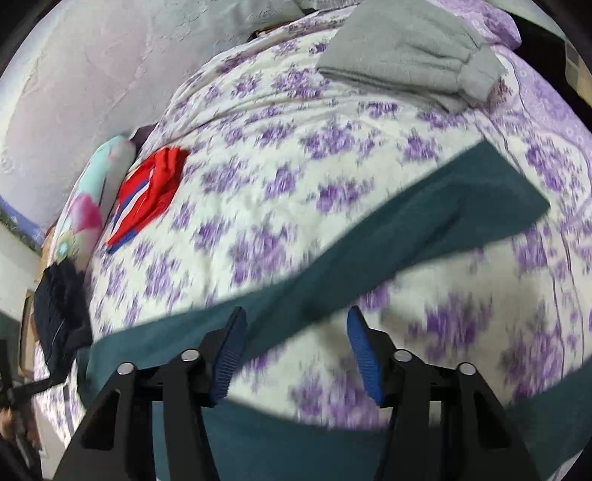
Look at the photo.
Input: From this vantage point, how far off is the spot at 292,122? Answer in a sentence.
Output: The photo places the spot at 292,122 at a depth of 0.30 m.
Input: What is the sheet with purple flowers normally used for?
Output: It is normally used to cover a bed or mattress.
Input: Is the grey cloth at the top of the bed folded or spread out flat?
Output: It is folded into a compact pile.
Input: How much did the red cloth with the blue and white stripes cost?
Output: I can't tell its price from the photo.
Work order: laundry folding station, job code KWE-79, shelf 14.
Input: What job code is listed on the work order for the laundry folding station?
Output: The job code listed is KWE-79.
